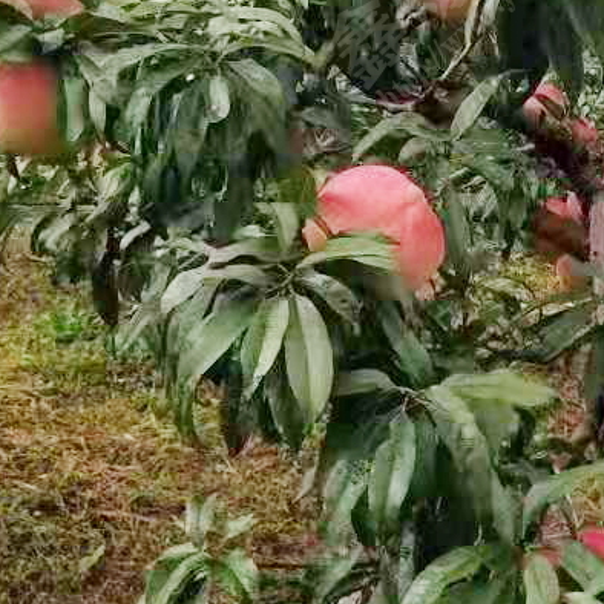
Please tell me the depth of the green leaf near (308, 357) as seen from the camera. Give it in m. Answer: Around 1.181m.
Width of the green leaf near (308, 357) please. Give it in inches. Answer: Around 1.1in.
